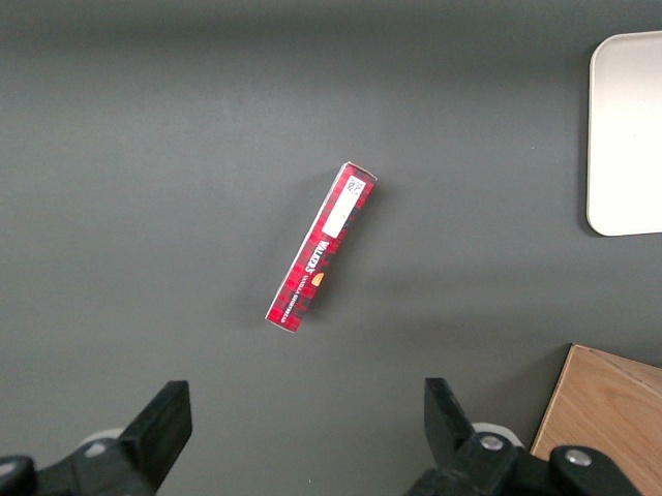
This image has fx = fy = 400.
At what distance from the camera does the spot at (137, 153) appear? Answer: Depth: 53.5 centimetres.
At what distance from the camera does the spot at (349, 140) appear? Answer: Depth: 53.6 centimetres.
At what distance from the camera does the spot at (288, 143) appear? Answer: Depth: 53.5 centimetres.
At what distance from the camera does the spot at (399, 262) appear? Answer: Depth: 56.2 centimetres.
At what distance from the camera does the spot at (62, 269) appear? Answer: Depth: 55.7 centimetres.
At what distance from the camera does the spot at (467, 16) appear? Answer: Depth: 51.6 centimetres.
